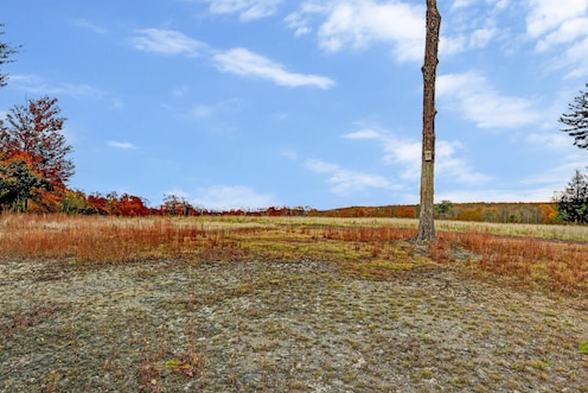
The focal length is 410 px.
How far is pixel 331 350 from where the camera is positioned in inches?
183

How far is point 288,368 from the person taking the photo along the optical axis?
4.21m

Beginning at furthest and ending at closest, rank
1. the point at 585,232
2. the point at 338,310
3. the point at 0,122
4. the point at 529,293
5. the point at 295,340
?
the point at 0,122 → the point at 585,232 → the point at 529,293 → the point at 338,310 → the point at 295,340

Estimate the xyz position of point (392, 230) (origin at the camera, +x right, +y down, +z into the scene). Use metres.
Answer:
(3.97, 1.38, 16.24)

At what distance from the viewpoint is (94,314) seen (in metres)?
6.10

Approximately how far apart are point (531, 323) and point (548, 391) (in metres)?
2.04

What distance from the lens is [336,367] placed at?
425 cm

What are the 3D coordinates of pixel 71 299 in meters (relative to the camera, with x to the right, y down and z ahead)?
(-3.50, 1.64, 6.83)

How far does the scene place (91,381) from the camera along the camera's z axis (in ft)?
13.6

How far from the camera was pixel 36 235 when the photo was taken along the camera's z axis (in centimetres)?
1250

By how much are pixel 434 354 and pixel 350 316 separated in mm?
1394

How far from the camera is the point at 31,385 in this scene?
164 inches

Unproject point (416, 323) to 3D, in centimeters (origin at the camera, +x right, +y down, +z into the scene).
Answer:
(171, 176, 560)

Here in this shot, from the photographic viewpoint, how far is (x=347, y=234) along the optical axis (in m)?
14.5

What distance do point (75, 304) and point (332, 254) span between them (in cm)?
565

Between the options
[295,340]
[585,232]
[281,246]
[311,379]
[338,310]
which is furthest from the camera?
[585,232]

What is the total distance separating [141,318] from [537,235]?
72.5 ft

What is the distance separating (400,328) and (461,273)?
155 inches

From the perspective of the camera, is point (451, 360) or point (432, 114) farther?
point (432, 114)

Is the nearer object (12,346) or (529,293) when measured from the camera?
(12,346)

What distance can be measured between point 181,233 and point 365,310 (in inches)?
341

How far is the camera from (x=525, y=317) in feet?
20.0

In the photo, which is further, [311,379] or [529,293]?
[529,293]
